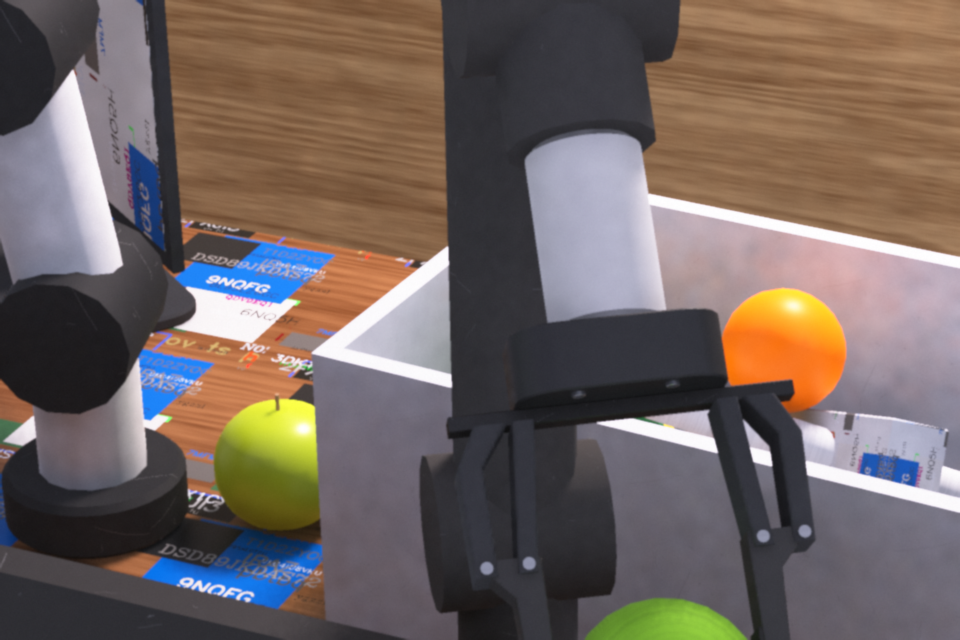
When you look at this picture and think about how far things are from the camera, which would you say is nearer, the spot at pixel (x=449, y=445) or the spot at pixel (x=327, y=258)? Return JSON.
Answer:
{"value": "spot at pixel (x=449, y=445)"}
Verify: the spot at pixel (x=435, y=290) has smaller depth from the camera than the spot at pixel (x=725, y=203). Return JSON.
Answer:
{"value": true}
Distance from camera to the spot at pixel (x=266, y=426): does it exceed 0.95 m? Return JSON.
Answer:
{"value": true}
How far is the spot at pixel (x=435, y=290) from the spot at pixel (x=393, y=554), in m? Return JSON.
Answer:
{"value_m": 0.15}
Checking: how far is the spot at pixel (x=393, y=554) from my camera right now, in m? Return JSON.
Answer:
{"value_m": 1.52}
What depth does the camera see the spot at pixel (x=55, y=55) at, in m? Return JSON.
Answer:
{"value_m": 1.50}
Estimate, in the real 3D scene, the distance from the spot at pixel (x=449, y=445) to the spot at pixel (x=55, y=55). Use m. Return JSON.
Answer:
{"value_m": 0.30}
